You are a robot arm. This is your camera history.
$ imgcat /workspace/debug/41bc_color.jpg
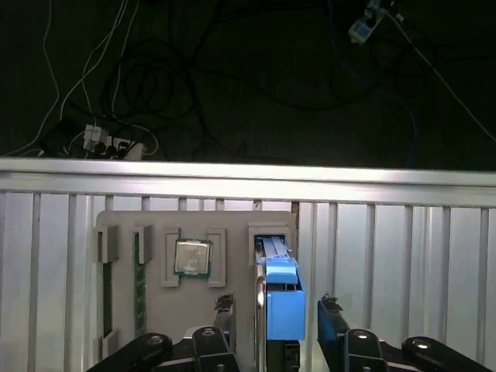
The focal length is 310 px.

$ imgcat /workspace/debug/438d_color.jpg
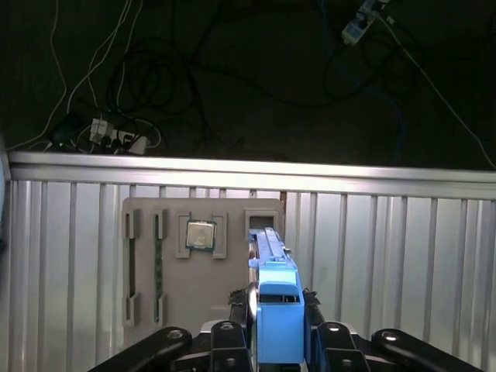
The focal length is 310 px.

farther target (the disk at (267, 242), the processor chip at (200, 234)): The processor chip
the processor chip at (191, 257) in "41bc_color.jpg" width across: 3.6 cm
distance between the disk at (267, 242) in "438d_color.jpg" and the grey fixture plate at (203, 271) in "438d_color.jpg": 21.9 cm
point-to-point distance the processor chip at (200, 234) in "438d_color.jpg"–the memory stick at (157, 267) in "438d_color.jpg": 6.7 cm
